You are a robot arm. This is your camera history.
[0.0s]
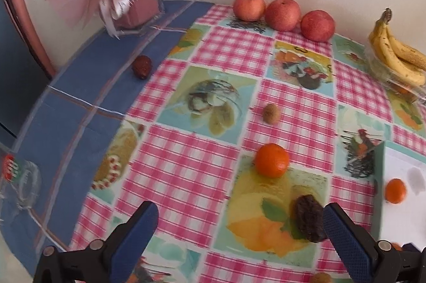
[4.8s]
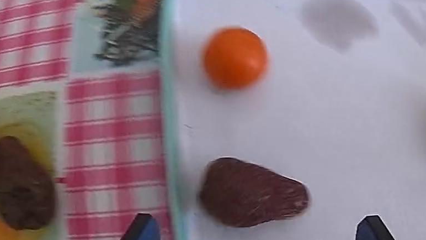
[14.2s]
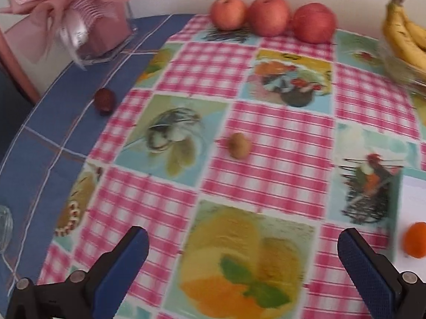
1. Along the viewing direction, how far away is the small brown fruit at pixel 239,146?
22.5 centimetres
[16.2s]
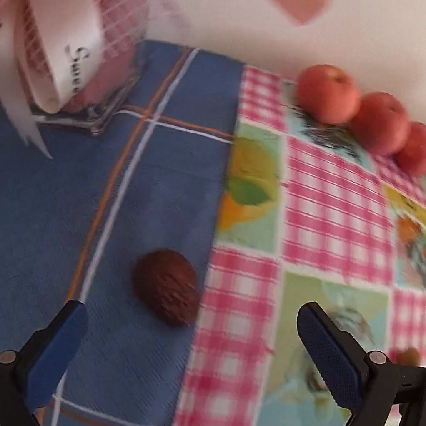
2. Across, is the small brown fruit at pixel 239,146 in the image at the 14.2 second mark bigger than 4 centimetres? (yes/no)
no
